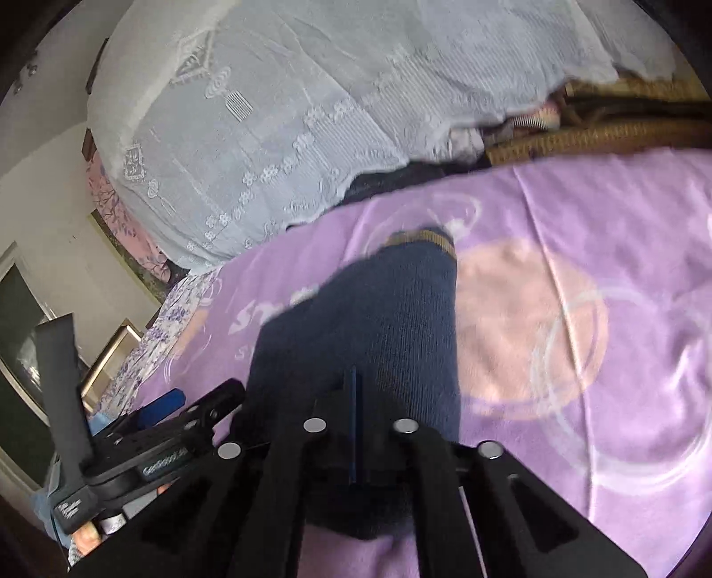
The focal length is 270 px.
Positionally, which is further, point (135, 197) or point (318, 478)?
point (135, 197)

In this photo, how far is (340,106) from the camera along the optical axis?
42.3 centimetres

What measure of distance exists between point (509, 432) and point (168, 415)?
0.268m

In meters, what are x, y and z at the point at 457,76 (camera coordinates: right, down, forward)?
(0.156, -0.357, 0.301)

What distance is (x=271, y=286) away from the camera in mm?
411

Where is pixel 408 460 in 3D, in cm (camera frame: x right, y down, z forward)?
(1.5, 4.6, 6.9)

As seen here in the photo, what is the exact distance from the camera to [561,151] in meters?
0.300

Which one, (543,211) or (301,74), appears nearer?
(543,211)

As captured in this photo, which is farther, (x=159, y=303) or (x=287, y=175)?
(x=159, y=303)

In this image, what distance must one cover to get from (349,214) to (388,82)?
258 millimetres

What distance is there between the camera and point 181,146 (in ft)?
1.764

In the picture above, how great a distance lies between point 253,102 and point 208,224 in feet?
1.331

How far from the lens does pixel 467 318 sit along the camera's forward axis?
0.652 ft

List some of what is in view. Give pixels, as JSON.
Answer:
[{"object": "navy sock", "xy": [378, 320]}]

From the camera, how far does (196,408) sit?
12.7cm

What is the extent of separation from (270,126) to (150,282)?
143.0 centimetres

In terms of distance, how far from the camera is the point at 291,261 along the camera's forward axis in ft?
1.425

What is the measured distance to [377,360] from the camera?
143 mm
